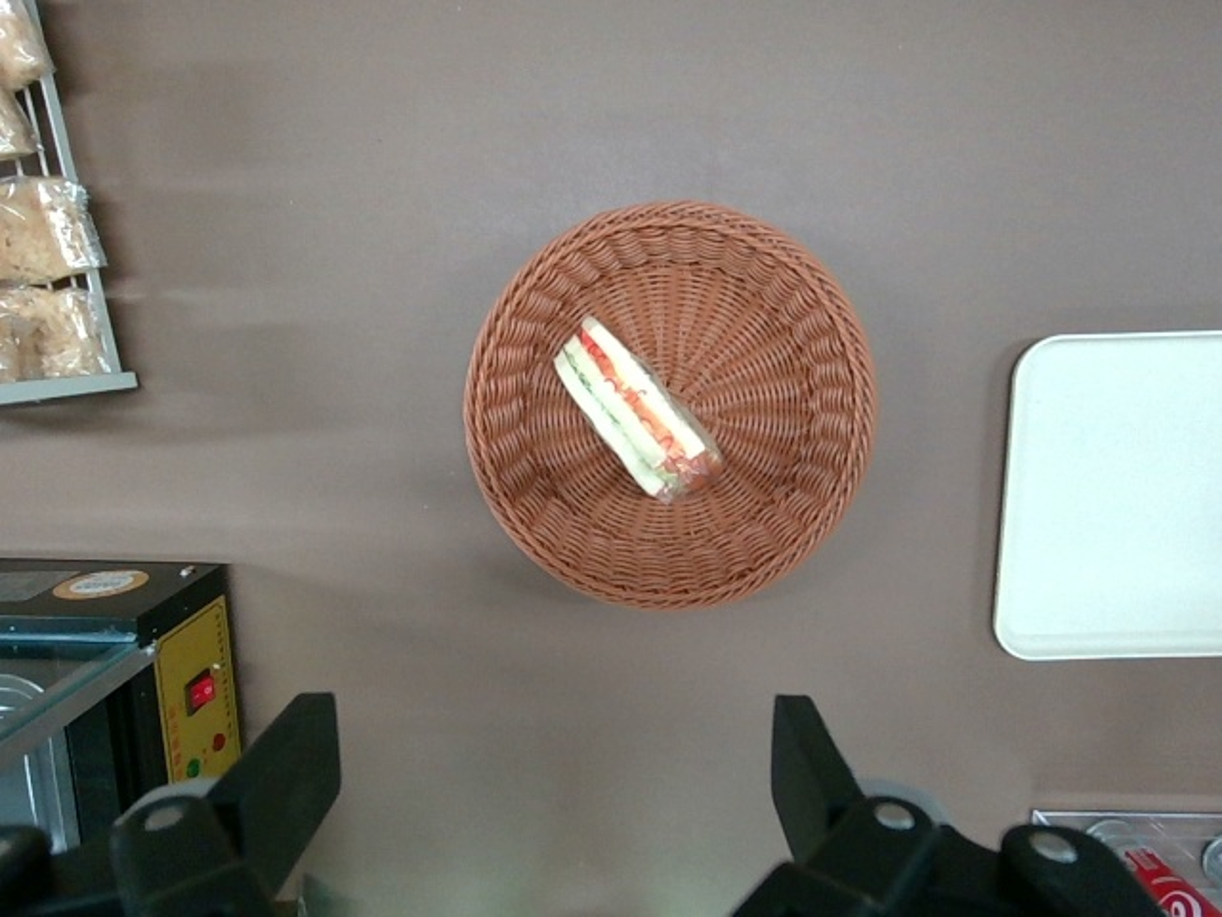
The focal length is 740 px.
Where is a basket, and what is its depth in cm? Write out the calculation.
Position in the image: (711, 295)
Edge pixels: (464, 405), (873, 405)
Size in pixels = 873 - 464 = 409 px
True size ≈ 29.1 cm
Depth = focal length * true size / size in pixels = 740 * 29.1 / 409 = 52.7 cm
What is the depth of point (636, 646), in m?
0.625
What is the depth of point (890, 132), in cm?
53.9
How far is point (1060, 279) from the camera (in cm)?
55.7
